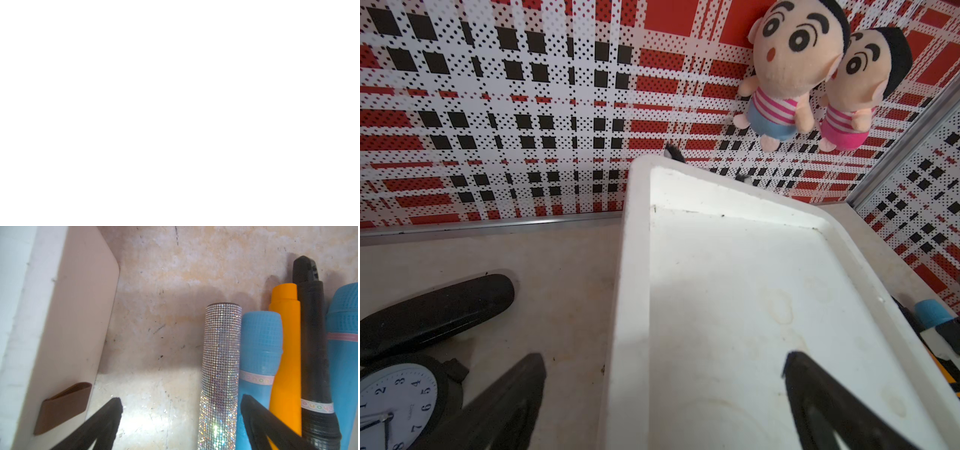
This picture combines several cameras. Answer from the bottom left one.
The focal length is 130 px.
To line up with the brown handle @ (x=61, y=407), the gripper must shift left.
Of the sparkly microphone @ (x=221, y=371) and the blue microphone @ (x=259, y=352), the one the claw is nearest to is the sparkly microphone.
